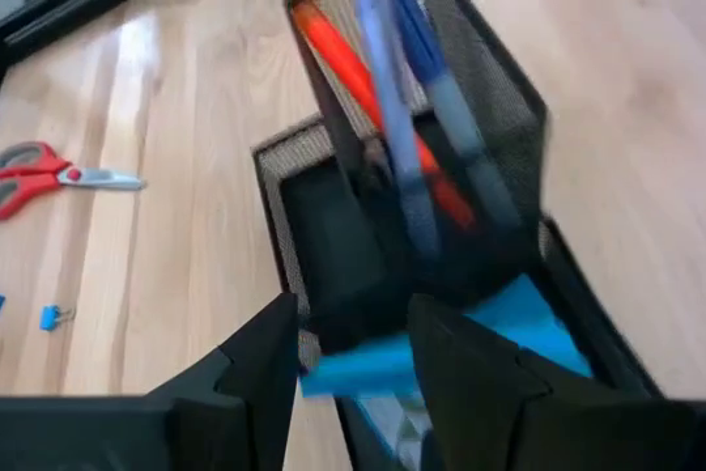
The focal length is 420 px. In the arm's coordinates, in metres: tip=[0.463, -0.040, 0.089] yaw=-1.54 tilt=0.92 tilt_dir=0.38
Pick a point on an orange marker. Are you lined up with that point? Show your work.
Orange marker: at (340, 59)
Where the gripper would land if lowered vertically: (423, 372)
Offset right in the picture ≈ 0.000 m
Offset up in the picture ≈ 0.094 m
Picture right, in the arm's axes = (cos(yaw), sin(yaw)) = (cos(-1.54), sin(-1.54)) = (0.031, -1.000)
Picture up, in the arm's axes = (-sin(yaw), cos(yaw)) = (1.000, 0.031)
Move = offset right × picture right + offset up × picture up = 0.000 × (0.031, -1.000) + 0.094 × (1.000, 0.031) = (0.094, 0.003) m
New position = tip + move = (0.463, -0.040) + (0.094, 0.003) = (0.557, -0.037) m
Length of the move = √(0.094² + 0.003²) = 0.094 m
Lined up (within 0.02 m)? 0.094 ≥ 0.02, so no
